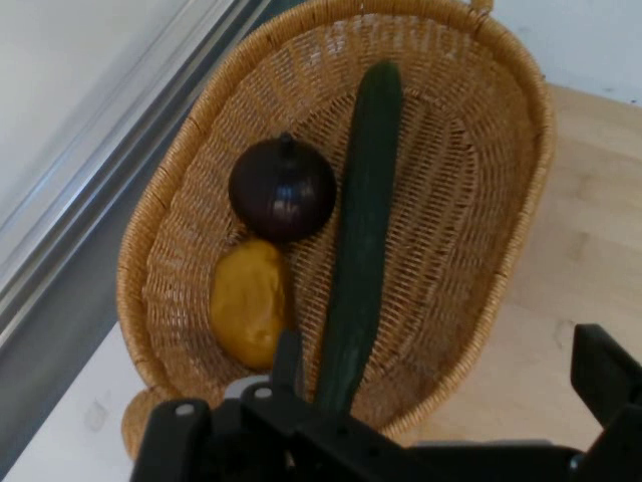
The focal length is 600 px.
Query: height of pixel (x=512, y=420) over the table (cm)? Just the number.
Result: 0.0
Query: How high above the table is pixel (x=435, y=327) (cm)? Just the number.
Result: 1.7
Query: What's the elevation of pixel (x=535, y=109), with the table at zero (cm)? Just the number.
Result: 7.6
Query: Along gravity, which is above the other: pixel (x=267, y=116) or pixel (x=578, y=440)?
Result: pixel (x=267, y=116)
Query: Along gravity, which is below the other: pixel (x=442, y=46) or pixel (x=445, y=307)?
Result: pixel (x=445, y=307)
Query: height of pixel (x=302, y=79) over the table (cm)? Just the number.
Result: 4.6
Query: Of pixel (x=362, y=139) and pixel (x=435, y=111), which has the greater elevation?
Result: pixel (x=362, y=139)
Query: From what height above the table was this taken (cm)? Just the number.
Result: 44.6
